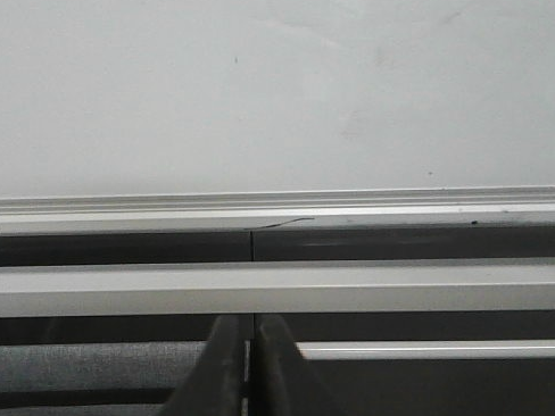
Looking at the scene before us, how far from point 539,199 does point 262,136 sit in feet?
0.40

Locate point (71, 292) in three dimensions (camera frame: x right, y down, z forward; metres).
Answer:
(-0.101, 0.041, 0.270)

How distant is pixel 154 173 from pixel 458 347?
181 millimetres

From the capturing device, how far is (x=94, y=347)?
0.962ft

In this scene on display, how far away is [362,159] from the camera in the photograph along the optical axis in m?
0.25

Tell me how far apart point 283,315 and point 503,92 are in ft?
0.47

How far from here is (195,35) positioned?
0.22 meters

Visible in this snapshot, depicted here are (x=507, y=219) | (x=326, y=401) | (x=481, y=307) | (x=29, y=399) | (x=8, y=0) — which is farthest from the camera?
(x=29, y=399)

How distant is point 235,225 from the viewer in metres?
0.26

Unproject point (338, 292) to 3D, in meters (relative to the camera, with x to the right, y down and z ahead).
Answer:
(0.029, 0.040, 0.270)

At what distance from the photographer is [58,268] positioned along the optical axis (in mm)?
278

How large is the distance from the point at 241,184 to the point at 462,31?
112 mm

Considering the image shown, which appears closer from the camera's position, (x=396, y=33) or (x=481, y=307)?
(x=396, y=33)

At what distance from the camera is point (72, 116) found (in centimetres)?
24.0

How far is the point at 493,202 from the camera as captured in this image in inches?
9.80

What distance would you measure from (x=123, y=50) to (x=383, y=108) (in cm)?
10.9

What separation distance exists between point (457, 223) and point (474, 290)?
4.0 cm

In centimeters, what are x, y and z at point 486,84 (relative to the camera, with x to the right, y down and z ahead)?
(8.3, -4.9, 22.8)

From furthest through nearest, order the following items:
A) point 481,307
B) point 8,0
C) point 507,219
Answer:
1. point 481,307
2. point 507,219
3. point 8,0

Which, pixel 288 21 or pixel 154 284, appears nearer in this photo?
pixel 288 21

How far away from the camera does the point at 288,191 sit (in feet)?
0.84

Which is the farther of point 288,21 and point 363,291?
point 363,291

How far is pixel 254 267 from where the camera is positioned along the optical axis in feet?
0.87
